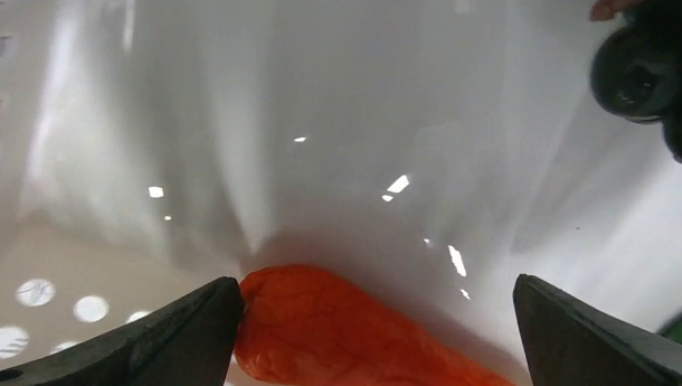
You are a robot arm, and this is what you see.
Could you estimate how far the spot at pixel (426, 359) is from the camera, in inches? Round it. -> I'd estimate 6 in.
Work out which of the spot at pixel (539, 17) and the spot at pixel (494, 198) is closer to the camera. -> The spot at pixel (539, 17) is nearer the lens.
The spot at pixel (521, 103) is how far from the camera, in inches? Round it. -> Close to 5 in.
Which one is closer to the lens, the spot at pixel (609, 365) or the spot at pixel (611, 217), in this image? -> The spot at pixel (609, 365) is nearer.
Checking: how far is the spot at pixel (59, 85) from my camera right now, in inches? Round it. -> 5 in or so.
